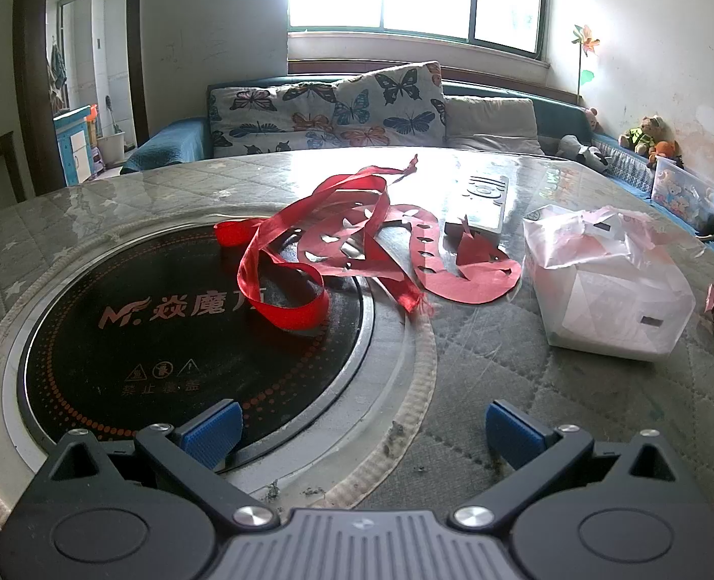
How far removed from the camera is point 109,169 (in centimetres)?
292.9

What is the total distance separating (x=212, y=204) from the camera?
33.6cm

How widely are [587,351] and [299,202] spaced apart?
23.4cm

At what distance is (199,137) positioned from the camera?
4.413 ft

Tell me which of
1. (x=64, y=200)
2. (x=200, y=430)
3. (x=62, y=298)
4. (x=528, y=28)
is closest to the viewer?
(x=200, y=430)

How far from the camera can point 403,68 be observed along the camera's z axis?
1.562m

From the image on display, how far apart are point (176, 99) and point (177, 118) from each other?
0.355ft

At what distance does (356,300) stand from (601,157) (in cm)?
220.6

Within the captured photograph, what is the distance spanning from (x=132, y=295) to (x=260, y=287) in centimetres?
9.0

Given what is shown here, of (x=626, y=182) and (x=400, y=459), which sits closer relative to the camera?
(x=400, y=459)

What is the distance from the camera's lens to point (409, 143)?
169.3 centimetres

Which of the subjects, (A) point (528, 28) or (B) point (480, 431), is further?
(A) point (528, 28)

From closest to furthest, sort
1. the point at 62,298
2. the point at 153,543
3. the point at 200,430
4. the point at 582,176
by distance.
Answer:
the point at 153,543
the point at 200,430
the point at 62,298
the point at 582,176

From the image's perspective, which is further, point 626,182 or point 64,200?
point 626,182

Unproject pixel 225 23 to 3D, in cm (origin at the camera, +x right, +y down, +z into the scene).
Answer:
(-64.3, -132.4, 143.2)

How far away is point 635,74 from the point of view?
1.504m

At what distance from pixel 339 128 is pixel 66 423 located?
1.671 metres

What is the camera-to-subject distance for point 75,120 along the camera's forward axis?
2169 mm

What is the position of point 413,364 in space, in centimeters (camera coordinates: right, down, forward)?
(2.7, 3.5, 17.5)

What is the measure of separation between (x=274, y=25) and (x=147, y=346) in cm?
190.8

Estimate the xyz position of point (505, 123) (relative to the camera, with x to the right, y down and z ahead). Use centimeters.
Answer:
(77.6, -88.8, 174.2)

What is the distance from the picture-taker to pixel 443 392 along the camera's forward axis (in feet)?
0.520

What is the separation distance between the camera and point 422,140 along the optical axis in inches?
67.00
